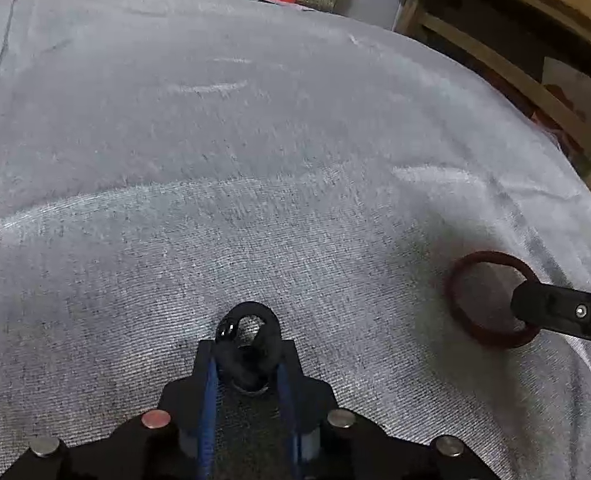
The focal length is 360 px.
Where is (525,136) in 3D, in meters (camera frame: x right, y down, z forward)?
(0.303, -0.135, 0.387)

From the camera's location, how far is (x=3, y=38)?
266mm

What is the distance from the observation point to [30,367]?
104 millimetres

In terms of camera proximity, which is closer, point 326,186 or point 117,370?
point 117,370

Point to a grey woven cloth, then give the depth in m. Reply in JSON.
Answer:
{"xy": [184, 160], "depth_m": 0.193}

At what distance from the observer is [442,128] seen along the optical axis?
1.016 feet

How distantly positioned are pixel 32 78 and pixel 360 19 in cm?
95.7

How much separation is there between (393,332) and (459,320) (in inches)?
1.59

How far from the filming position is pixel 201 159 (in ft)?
0.644

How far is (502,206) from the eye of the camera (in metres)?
0.249

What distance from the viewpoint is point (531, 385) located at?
0.476 feet

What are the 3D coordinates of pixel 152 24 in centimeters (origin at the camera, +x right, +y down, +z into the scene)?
(-16.7, -27.5, 37.0)

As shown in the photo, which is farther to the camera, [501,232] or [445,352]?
[501,232]

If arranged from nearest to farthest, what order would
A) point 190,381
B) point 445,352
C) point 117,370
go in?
point 190,381 < point 117,370 < point 445,352

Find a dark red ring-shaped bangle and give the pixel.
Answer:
[490,299]

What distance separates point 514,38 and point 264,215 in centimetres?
94.3

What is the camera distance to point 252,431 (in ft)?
0.364

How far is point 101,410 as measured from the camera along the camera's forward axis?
0.102 meters

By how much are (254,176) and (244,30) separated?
0.290 metres
